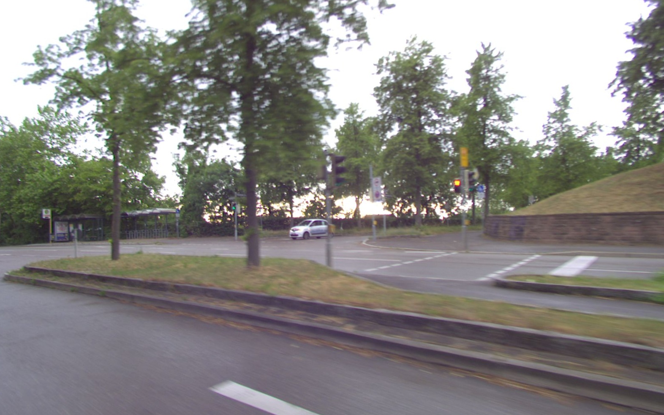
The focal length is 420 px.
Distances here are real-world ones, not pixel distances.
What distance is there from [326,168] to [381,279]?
3.95 m

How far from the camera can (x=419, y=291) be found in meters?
8.03

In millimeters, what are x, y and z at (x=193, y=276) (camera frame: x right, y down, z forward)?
(-3534, 1702, 10496)

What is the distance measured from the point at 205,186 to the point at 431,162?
20.8 meters

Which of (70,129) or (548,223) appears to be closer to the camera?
(548,223)

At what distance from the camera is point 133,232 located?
42804 mm

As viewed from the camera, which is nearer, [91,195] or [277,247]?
[277,247]

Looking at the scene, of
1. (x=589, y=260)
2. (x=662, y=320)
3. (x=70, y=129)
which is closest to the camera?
(x=662, y=320)

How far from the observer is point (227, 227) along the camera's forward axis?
39.8m

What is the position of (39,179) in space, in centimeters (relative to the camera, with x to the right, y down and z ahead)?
(-3023, -277, 4179)

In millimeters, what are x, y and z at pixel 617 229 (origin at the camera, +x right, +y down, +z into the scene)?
(10769, 831, 16621)

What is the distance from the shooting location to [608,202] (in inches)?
742

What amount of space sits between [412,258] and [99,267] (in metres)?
10.9

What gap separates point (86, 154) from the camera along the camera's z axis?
48.3m

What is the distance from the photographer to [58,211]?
42611mm

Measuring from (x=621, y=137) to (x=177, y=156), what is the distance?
151ft

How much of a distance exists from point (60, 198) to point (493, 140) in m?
43.7

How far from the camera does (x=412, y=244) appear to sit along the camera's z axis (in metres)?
23.4

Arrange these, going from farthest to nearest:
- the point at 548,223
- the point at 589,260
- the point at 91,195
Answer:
1. the point at 91,195
2. the point at 548,223
3. the point at 589,260

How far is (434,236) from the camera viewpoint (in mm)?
28453

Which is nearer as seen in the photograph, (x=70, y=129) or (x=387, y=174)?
(x=387, y=174)

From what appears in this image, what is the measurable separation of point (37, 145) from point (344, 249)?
4008cm

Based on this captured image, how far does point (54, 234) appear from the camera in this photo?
4505cm
